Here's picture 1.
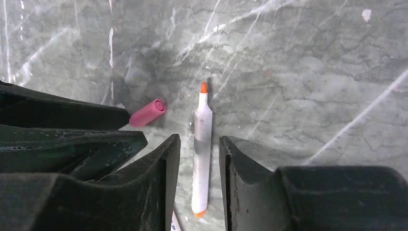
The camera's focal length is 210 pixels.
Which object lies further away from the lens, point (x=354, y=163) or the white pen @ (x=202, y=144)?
the white pen @ (x=202, y=144)
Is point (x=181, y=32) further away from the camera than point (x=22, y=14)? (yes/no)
no
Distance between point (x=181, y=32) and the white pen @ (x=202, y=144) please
8.0 centimetres
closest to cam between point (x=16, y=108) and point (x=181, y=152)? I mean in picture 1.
point (x=16, y=108)
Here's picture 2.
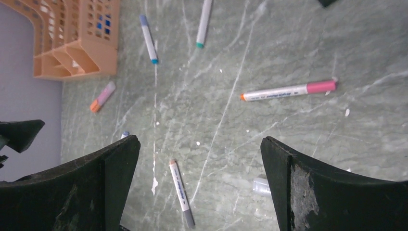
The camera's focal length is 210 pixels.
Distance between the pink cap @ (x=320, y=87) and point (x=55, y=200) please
27.0 centimetres
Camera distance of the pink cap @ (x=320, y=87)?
25.2 centimetres
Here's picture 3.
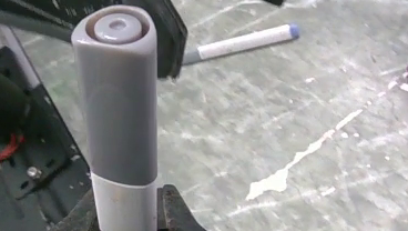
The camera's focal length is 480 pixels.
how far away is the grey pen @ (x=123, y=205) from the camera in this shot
8.8 centimetres
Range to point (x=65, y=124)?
49.8 centimetres
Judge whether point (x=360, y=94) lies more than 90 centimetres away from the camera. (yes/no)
no
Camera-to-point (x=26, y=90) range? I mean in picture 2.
67.1 centimetres
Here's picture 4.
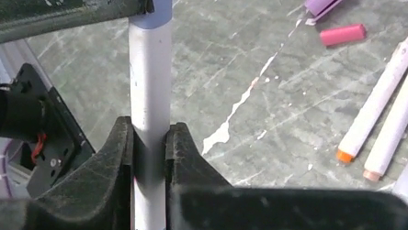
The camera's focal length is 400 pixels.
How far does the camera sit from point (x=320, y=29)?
32.7 centimetres
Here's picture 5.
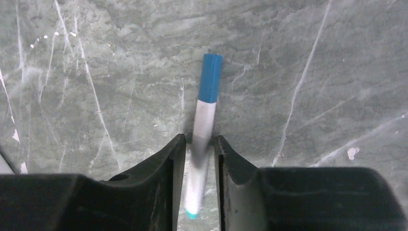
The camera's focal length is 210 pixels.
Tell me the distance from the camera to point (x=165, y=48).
13.9 centimetres
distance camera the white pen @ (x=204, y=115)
14.3 centimetres
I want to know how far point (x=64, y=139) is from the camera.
16.5 centimetres
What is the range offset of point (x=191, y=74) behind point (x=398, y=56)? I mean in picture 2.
16.7 centimetres
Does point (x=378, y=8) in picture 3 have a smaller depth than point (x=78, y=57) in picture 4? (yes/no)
yes
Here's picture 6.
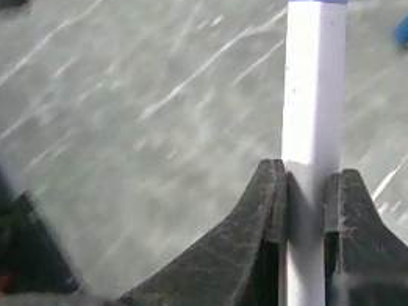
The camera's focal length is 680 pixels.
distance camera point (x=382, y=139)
38.9 centimetres
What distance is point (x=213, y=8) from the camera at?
50.8 centimetres
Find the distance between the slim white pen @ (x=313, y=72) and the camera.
13.9 centimetres
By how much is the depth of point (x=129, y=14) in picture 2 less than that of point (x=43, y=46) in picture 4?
7.6 centimetres
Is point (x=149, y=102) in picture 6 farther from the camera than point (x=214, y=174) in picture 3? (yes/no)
yes
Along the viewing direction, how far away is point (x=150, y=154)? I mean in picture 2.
44.6 centimetres
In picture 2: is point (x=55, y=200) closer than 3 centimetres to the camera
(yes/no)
no
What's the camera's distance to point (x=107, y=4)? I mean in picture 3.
10.0 centimetres
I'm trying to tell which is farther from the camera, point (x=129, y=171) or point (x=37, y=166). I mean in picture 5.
point (x=37, y=166)
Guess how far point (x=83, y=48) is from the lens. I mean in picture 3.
6.6 centimetres
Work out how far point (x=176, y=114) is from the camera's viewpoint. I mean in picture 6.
50.6 centimetres
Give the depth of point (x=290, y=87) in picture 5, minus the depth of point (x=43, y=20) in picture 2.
-49.1 centimetres
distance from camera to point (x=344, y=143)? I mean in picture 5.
14.5 centimetres
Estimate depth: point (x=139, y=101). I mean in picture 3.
7.2 centimetres
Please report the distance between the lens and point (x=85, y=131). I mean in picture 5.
16.1 centimetres
